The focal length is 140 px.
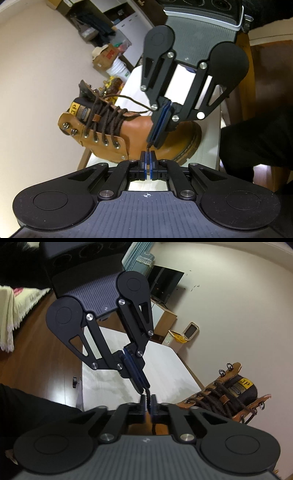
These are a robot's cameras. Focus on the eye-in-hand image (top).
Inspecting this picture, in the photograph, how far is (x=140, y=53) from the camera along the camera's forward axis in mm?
2687

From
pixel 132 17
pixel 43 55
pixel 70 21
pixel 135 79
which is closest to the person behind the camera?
pixel 135 79

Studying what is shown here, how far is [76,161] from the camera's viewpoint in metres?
1.806

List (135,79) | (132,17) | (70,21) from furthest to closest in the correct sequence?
(132,17)
(70,21)
(135,79)

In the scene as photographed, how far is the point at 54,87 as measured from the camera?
5.337 ft

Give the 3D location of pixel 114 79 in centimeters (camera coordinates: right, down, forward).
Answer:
(-49.7, -64.4, 211.2)

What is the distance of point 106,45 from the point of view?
2.061 m

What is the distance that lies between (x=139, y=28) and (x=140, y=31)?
0.127 m

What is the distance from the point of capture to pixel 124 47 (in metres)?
2.336

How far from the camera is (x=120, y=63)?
2247 millimetres

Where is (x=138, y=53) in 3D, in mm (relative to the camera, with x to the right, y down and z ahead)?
(-144, -1382, 2658)

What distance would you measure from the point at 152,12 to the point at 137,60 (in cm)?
172.7

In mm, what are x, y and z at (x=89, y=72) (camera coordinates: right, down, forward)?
(-952, -811, 2116)

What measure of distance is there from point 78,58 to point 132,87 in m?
1.912

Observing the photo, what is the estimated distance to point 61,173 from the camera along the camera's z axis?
1569 mm

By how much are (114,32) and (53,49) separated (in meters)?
1.218

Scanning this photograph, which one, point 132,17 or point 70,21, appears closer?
point 70,21

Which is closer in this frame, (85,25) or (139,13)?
(85,25)

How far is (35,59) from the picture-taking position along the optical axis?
1345 millimetres

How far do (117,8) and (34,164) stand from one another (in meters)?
3.527

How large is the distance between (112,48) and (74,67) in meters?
0.745

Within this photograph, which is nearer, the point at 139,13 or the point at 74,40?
the point at 74,40

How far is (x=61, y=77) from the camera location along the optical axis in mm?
1709
